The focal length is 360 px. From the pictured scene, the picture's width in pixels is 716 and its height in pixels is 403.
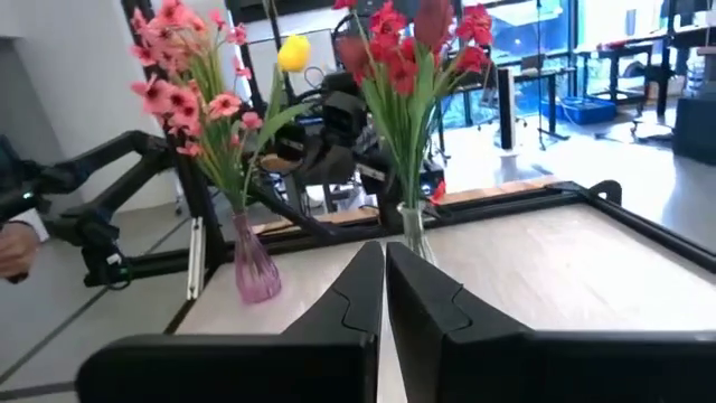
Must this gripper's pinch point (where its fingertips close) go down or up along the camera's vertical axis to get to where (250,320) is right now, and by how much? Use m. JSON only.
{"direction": "down", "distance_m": 0.162}

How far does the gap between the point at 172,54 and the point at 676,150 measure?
3.774 metres

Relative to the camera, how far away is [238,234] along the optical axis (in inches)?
21.69

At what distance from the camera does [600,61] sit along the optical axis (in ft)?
14.501

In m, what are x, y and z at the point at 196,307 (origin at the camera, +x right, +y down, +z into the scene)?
(-0.263, 0.180, 0.594)

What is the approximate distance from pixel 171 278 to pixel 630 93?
17.201 feet

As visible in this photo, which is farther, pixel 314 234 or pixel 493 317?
pixel 314 234

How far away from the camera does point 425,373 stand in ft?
0.234

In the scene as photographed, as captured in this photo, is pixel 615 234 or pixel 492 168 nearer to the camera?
pixel 615 234

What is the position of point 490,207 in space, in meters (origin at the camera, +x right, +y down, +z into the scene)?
(0.265, 0.020, 0.719)

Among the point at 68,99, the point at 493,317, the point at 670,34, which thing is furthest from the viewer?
the point at 68,99

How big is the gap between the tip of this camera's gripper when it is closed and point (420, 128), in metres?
0.313

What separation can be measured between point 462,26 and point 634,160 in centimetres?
343.6

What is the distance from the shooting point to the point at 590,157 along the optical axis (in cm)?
327.9

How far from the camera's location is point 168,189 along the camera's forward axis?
4222 millimetres

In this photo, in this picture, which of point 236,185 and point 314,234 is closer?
point 236,185

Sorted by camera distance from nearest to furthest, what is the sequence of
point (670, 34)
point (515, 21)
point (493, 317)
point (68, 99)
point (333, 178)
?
point (493, 317) → point (333, 178) → point (670, 34) → point (68, 99) → point (515, 21)

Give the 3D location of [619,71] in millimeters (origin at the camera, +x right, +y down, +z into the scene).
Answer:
(3144, -1513, 4302)

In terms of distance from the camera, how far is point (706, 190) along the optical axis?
2.333 m

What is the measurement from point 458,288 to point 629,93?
5.432m

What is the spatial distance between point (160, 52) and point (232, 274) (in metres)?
0.412

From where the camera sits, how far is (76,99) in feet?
12.274

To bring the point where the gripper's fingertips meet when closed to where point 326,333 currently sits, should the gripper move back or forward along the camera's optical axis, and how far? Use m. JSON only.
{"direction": "back", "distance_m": 0.051}

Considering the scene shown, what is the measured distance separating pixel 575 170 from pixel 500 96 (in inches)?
43.98

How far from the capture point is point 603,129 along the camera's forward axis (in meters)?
3.967

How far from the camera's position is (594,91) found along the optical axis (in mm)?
4530

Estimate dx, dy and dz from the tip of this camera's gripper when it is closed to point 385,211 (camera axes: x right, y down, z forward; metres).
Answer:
(0.045, 0.007, 0.598)
